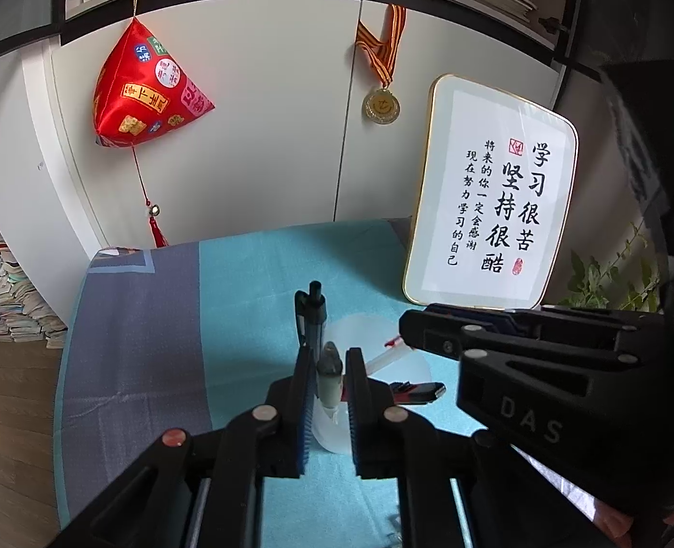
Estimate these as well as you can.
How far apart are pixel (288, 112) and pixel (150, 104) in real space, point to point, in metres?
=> Around 0.239 metres, point to point.
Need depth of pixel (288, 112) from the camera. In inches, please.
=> Its depth is about 17.5 inches.
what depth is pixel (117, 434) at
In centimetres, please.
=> Roughly 17.6 centimetres from the viewpoint.
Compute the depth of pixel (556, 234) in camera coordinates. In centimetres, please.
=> The depth is 27.9 centimetres.
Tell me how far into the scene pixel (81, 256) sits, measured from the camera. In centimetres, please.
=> Its depth is about 44.1 centimetres.
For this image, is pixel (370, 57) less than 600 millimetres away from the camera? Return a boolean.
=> true
